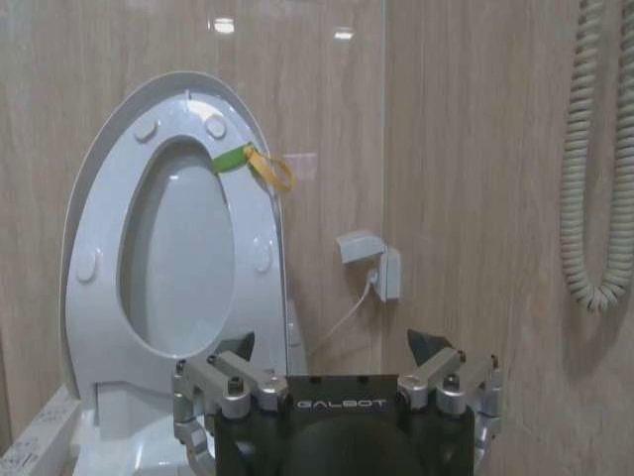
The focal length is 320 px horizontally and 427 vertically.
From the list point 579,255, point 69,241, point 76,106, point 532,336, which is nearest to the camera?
point 579,255

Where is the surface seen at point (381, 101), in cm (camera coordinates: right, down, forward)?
(18.0, -30.0, 91.9)

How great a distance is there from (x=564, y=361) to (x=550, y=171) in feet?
0.508

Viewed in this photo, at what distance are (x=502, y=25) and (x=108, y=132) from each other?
0.683 meters

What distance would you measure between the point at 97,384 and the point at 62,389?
152 millimetres

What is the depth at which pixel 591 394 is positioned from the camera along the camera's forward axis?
0.996 ft

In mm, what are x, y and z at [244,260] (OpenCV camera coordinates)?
(-133, 26, 564)

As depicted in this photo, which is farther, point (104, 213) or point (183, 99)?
point (183, 99)

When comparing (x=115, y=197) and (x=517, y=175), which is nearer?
(x=517, y=175)

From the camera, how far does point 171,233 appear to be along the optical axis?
0.625 m

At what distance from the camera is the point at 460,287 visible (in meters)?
0.531

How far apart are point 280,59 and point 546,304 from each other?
2.543 feet

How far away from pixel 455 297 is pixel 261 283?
33.6 centimetres

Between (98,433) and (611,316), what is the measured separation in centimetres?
76.0

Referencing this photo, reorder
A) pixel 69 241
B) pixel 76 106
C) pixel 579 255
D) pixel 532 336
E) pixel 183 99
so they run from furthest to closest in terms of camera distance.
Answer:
pixel 76 106
pixel 183 99
pixel 69 241
pixel 532 336
pixel 579 255

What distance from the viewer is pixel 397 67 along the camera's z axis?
806mm

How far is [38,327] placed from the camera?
85.9 centimetres

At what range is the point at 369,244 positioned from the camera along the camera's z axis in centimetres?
81.2

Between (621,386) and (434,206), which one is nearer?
(621,386)

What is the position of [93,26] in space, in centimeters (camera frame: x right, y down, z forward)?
(-59.5, -42.2, 83.2)

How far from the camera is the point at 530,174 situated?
1.238 feet

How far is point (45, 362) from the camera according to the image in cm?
86.7

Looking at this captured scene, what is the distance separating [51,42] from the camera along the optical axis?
82.4 cm
